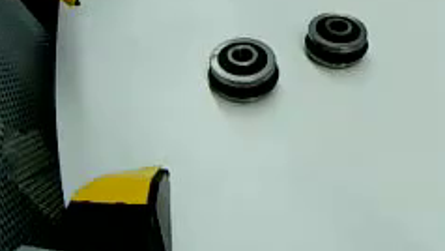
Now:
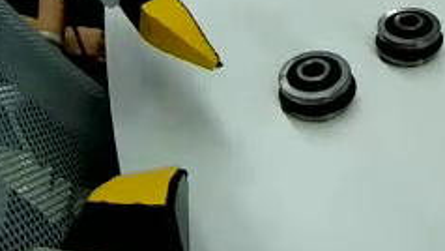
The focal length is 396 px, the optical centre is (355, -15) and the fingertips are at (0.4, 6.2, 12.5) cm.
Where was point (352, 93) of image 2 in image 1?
[274, 82]
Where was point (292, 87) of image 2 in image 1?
[221, 67]
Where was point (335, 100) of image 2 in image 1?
[258, 86]
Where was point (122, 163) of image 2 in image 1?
[60, 114]
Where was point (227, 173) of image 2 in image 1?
[152, 140]
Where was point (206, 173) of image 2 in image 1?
[135, 138]
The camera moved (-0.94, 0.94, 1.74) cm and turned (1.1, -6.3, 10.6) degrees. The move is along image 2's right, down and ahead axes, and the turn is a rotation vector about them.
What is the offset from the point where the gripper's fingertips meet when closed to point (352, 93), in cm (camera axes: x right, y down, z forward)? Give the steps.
In image 1: (274, 82)
Lens distortion: too large to triangulate
Depth ≈ 21.5 cm
Right of the camera ≈ -0.1 cm
Down from the camera ≈ 6.0 cm
Offset = (right, down, depth) − fingertips = (-0.1, 6.0, 21.5) − (0.4, 6.2, 12.5) = (-0.5, -0.2, 9.0) cm
Between the fingers? no
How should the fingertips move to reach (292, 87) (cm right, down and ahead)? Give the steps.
In image 1: (221, 67)
Lens distortion: small
With the camera's turn undone = (221, 67) rotated by (-1.1, 6.3, -10.6) degrees = (285, 91)
Shift in x = 285 − 292 = -7 px, too small to triangulate
Depth ≈ 21.1 cm
Right of the camera ≈ -3.4 cm
Down from the camera ≈ 5.6 cm
Offset = (right, down, depth) − fingertips = (-3.4, 5.6, 21.1) − (0.4, 6.2, 12.5) = (-3.8, -0.6, 8.6) cm
Between the fingers? no
